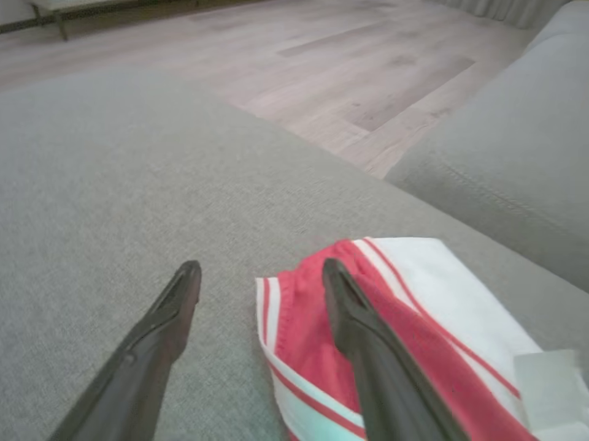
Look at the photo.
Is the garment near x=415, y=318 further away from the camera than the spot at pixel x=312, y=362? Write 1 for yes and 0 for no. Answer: 1
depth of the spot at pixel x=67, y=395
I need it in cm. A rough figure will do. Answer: Estimated at 12 cm.
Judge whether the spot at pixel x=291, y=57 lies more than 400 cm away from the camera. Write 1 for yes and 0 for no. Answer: 0
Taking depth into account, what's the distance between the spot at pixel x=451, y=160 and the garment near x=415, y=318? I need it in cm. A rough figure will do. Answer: About 32 cm apart.
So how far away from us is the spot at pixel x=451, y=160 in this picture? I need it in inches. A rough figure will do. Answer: That's 16 in.
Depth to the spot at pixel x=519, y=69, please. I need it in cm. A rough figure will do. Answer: Approximately 69 cm.
